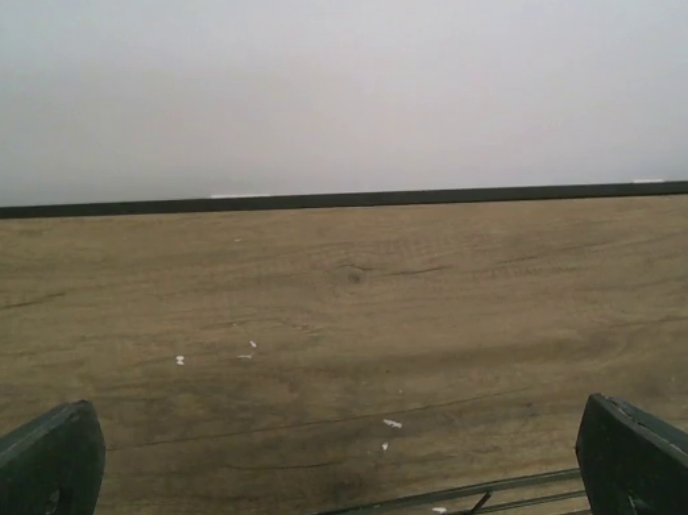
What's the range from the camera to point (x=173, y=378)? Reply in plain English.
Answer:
It's about 16.5 inches away.
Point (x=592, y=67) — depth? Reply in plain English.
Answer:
Close to 20.3 inches.
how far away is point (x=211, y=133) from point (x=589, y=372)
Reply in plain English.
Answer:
16.5 inches or so.
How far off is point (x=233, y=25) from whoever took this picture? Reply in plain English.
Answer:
About 16.2 inches from the camera.
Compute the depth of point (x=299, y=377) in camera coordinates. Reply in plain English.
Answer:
Close to 17.1 inches.
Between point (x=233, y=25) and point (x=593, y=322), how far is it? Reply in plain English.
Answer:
Just about 17.0 inches.
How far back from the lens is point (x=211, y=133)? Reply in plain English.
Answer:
Roughly 19.5 inches from the viewpoint.
